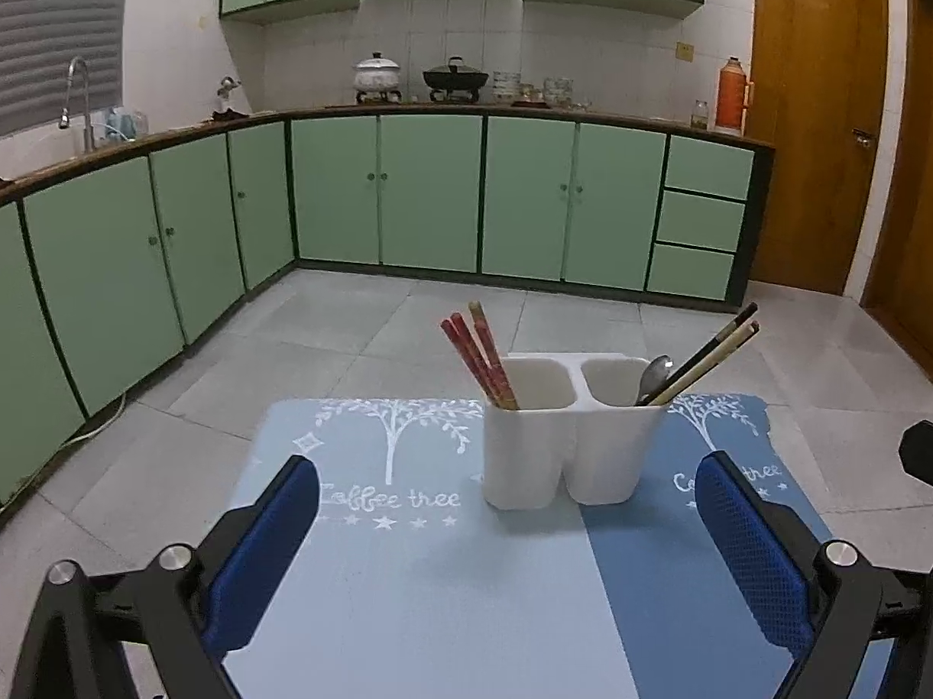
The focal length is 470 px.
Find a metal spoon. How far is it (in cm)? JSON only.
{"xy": [652, 380], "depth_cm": 38.1}
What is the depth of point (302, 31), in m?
2.112
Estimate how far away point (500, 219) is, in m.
1.939
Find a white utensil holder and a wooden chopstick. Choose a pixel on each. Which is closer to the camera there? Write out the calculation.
White utensil holder: pixel (576, 421), depth ≈ 34.8 cm
Wooden chopstick: pixel (746, 331), depth ≈ 28.8 cm
Comparison: 28.8 < 34.8
Closer: wooden chopstick
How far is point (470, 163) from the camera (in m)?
1.844
